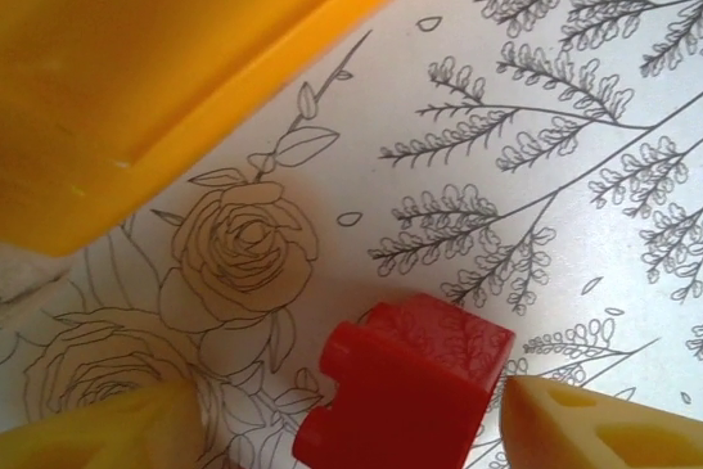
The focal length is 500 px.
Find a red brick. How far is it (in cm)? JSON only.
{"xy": [406, 404], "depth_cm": 6.9}
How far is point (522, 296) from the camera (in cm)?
10.0
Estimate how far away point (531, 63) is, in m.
0.09
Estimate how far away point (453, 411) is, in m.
0.07
